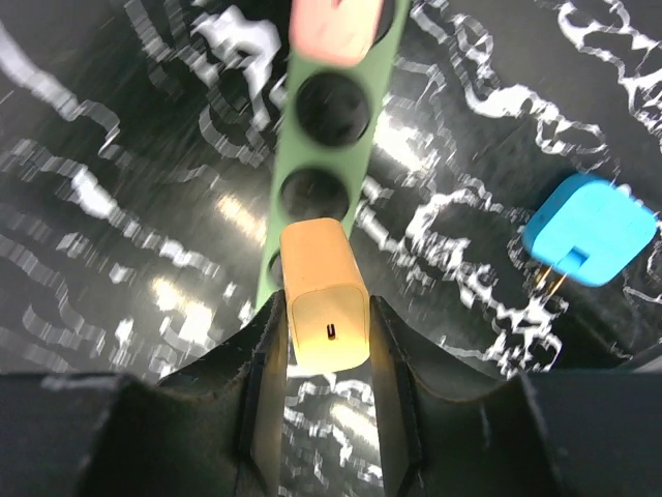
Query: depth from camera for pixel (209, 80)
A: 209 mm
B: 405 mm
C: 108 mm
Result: A
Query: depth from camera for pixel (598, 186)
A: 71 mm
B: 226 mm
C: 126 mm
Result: B
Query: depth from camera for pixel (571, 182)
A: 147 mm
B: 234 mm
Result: B
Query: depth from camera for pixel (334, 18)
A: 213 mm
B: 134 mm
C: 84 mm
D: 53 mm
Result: B
